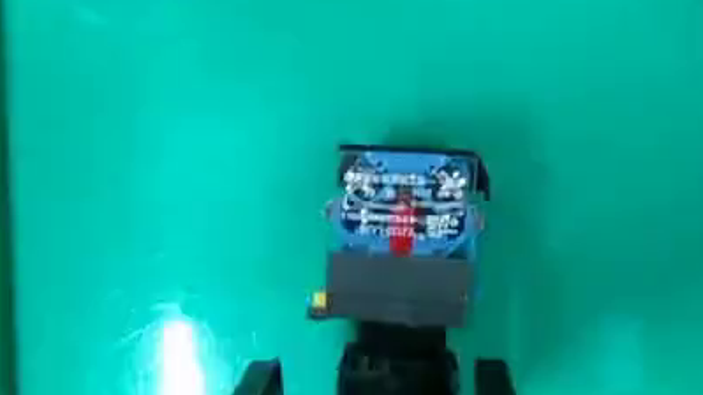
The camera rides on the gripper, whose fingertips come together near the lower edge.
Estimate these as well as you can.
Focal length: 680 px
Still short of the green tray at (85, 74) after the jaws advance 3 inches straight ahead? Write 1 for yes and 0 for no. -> 0
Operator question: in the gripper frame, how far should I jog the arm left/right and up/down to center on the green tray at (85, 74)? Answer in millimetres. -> Left by 88 millimetres; up by 70 millimetres
